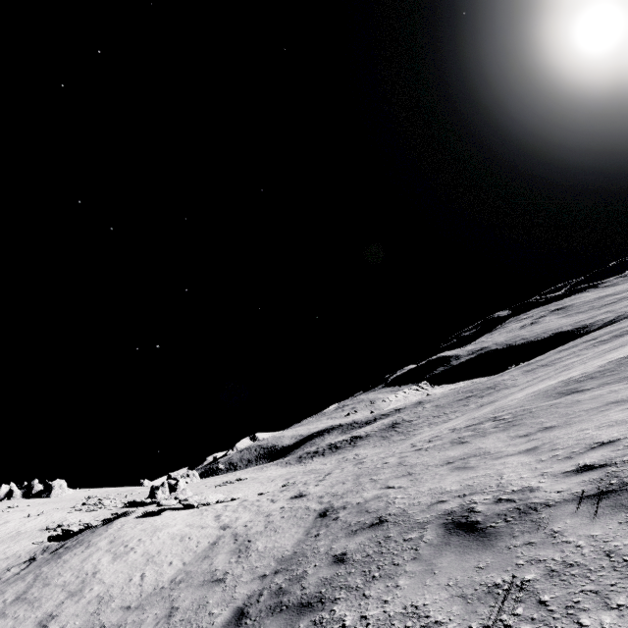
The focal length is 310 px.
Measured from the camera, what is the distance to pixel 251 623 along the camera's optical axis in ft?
16.0

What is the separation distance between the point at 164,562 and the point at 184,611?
4284 mm

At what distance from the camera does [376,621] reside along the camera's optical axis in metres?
3.32

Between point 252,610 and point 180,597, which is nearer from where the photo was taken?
point 252,610

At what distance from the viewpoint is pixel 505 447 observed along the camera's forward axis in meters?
8.50

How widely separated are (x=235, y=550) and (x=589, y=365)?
26.6 metres

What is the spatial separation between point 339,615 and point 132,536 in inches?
487

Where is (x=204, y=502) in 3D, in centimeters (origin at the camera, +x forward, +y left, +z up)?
(1783, 621, -1072)

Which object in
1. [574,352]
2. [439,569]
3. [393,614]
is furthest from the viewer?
[574,352]

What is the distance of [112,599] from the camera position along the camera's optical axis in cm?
831

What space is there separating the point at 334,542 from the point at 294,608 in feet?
6.56

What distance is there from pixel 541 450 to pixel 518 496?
2783 millimetres

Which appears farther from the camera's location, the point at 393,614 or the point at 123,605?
the point at 123,605

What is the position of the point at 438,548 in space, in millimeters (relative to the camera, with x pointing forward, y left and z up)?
(4160, -1645, -3101)

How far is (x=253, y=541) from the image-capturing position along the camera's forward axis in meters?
9.12

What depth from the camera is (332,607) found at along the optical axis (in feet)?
13.5

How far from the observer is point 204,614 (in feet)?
19.5

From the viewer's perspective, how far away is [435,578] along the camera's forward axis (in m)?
3.55

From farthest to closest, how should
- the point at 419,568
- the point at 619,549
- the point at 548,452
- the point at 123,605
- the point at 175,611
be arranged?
the point at 123,605, the point at 175,611, the point at 548,452, the point at 419,568, the point at 619,549

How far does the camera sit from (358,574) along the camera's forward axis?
4.60 meters

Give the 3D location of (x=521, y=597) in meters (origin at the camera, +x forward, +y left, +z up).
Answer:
(2.62, -1.73, -2.37)

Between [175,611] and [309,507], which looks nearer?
[175,611]

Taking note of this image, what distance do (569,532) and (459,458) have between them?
6738 mm
